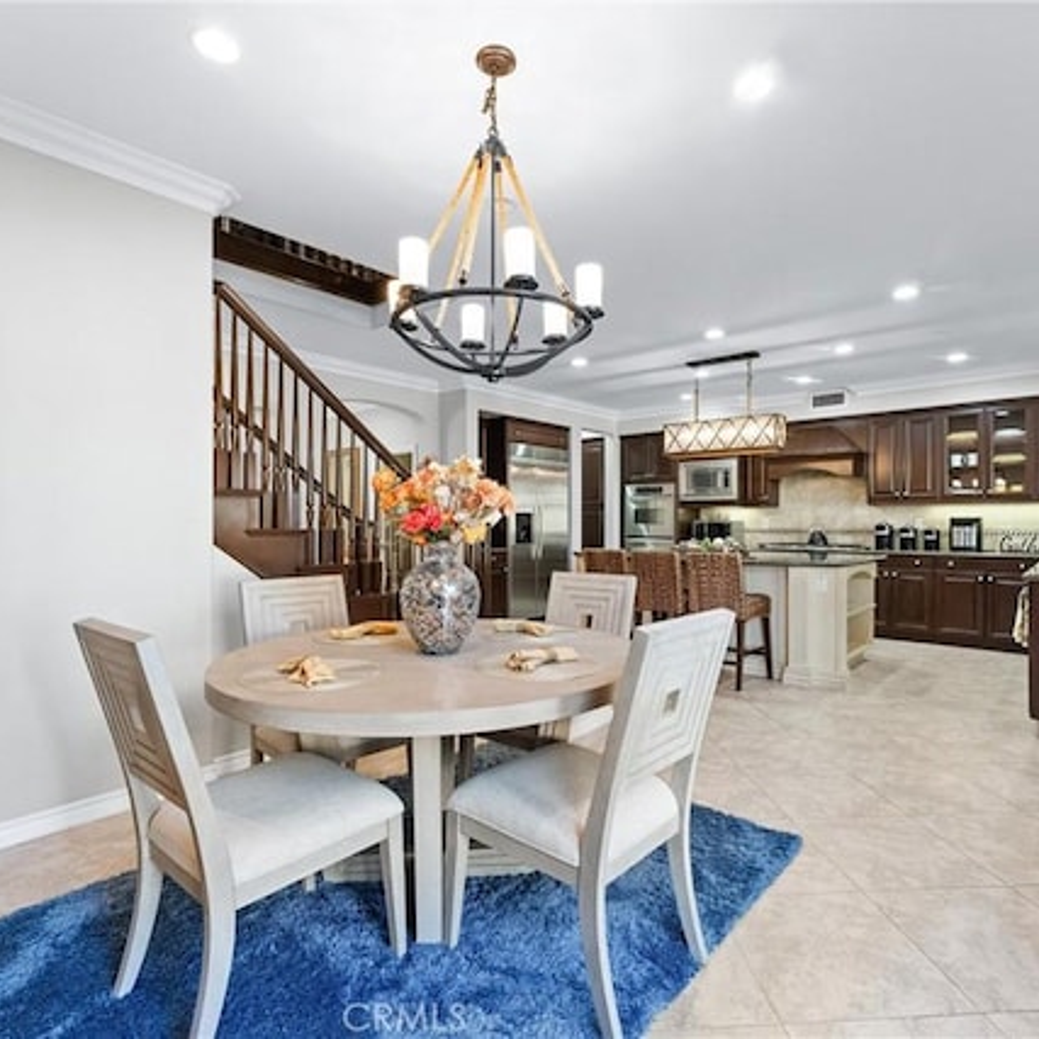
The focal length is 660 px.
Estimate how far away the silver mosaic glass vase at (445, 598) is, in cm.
211.7
